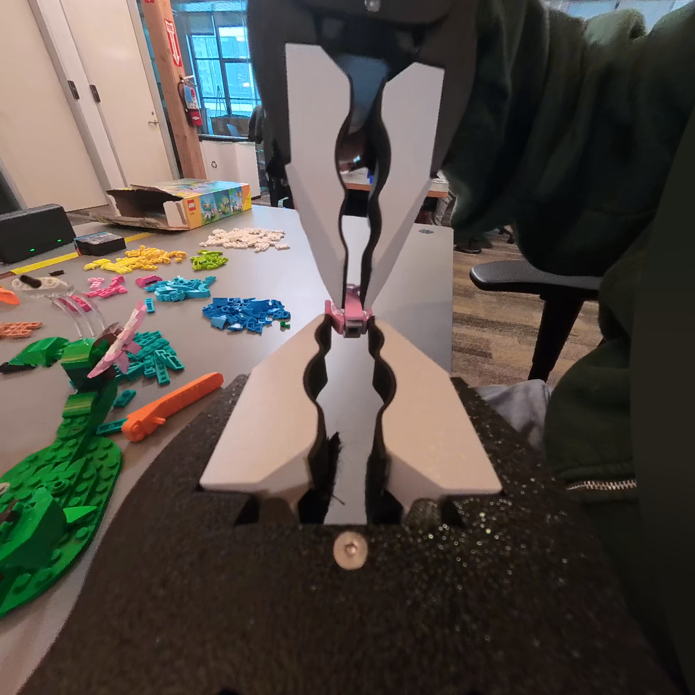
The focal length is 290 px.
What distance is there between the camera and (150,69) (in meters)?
3.870

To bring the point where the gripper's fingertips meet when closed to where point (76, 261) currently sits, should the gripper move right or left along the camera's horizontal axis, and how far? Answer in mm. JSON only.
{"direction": "left", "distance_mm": 413}

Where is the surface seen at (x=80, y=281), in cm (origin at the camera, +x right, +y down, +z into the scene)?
(-35.9, -8.9, 39.3)

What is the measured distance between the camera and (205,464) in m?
0.067

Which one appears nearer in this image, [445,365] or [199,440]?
[199,440]

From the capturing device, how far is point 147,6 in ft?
8.354

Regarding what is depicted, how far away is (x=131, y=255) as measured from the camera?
1.537ft

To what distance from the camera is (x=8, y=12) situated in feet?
8.600

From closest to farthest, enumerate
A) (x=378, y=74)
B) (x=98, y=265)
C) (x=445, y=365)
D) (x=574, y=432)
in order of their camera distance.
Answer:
1. (x=378, y=74)
2. (x=574, y=432)
3. (x=445, y=365)
4. (x=98, y=265)

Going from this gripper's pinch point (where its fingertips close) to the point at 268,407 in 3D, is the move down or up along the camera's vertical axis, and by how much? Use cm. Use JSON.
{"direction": "down", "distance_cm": 3.2}

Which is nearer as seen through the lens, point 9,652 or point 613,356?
point 9,652

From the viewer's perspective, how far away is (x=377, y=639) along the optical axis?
41mm

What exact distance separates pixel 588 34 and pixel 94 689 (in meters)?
0.371

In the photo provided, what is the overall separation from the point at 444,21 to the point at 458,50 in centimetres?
1.1

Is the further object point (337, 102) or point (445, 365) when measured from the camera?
point (445, 365)

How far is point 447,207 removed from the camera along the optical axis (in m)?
2.989

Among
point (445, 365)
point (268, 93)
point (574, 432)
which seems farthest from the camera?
point (445, 365)

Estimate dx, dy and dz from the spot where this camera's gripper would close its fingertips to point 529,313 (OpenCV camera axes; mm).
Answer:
(1163, -202, 1716)

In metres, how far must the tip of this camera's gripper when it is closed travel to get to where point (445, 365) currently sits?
0.163

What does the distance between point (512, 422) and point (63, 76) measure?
5.024m

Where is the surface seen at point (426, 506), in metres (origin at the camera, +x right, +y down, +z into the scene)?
(0.016, 0.032, 0.059)

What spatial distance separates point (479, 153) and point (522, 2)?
0.244 ft

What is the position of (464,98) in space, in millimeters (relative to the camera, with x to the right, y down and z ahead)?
(49, -105, 123)

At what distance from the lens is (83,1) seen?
10.100 feet

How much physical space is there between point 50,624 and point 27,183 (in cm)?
459.7

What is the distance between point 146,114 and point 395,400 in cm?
570.8

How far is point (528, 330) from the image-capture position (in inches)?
66.63
